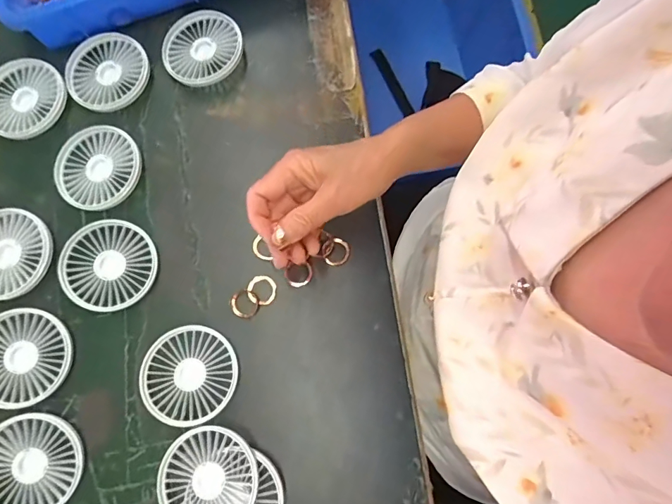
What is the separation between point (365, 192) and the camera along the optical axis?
352 millimetres

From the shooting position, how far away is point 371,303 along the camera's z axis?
433mm

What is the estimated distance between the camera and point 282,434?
40.4 centimetres

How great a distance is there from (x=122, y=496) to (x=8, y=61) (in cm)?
46.0

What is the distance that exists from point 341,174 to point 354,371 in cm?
19.4

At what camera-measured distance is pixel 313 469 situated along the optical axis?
400 millimetres

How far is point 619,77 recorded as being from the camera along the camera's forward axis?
0.242 m

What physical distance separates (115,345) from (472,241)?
0.343 m

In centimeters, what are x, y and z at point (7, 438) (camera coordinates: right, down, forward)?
(-29.1, 16.6, 38.1)

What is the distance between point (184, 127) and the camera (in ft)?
1.513

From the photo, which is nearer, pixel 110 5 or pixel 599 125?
pixel 599 125

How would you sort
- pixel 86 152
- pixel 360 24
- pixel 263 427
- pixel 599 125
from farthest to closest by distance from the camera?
pixel 360 24 → pixel 86 152 → pixel 263 427 → pixel 599 125

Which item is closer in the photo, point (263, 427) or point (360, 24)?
point (263, 427)

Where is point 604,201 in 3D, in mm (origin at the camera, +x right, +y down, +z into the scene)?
(139, -26, 223)

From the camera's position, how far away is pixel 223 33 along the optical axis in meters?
0.469

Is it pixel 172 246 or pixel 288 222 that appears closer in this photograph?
pixel 288 222

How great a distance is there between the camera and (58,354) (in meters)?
0.404

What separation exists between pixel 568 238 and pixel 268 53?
0.384m

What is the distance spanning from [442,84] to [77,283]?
71.6 cm

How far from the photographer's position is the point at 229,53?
0.461 meters

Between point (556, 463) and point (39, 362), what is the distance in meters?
0.433

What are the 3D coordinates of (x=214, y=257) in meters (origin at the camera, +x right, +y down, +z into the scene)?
(-0.123, 0.006, 0.433)

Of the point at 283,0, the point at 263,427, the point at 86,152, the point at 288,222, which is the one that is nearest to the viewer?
the point at 288,222
